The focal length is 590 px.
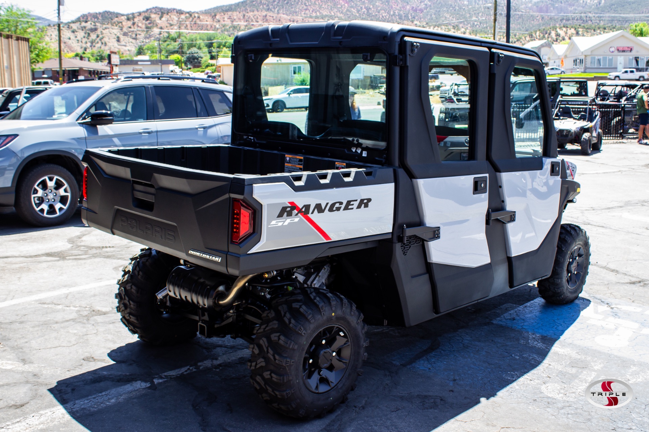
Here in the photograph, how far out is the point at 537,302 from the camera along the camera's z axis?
572 centimetres

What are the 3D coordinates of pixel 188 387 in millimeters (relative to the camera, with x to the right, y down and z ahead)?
(-880, 1108, 3832)

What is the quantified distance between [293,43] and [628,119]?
21.3 meters

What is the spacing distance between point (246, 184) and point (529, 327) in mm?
3222

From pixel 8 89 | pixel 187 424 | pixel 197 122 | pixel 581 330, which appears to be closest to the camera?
pixel 187 424

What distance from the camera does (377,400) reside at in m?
3.71

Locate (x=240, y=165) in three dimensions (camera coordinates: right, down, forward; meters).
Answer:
(-0.67, -0.40, 4.73)

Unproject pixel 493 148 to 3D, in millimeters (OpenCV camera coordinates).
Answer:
(1211, -486, 4262)

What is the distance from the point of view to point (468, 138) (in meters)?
4.19

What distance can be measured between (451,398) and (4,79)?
36.6 meters

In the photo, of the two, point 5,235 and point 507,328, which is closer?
point 507,328

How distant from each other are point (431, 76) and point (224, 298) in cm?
191

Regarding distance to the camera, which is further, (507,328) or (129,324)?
(507,328)

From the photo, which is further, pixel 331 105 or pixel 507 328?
pixel 507 328

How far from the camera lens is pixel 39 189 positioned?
26.6ft

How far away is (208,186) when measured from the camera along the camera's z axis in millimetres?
3037

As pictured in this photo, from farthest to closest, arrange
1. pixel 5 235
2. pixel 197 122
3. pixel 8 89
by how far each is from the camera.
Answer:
1. pixel 8 89
2. pixel 197 122
3. pixel 5 235

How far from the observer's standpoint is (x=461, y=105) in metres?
4.19

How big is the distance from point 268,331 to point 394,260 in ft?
2.96

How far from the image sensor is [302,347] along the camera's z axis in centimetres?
325

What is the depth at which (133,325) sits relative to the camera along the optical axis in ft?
13.9

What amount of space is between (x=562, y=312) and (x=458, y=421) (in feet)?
7.93

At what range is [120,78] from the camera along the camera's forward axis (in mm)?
9172
